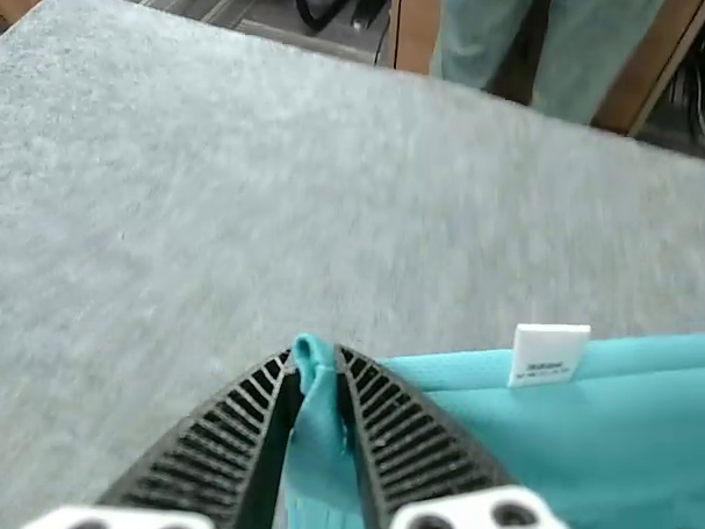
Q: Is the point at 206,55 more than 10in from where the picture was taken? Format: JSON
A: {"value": true}
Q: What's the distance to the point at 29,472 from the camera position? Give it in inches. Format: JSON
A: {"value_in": 9.1}
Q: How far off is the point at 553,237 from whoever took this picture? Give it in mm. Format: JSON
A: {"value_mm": 297}
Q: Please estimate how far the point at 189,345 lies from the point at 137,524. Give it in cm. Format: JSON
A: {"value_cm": 19.8}
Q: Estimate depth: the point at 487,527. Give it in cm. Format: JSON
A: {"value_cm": 7.3}
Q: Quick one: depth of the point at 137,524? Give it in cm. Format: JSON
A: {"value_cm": 7.0}
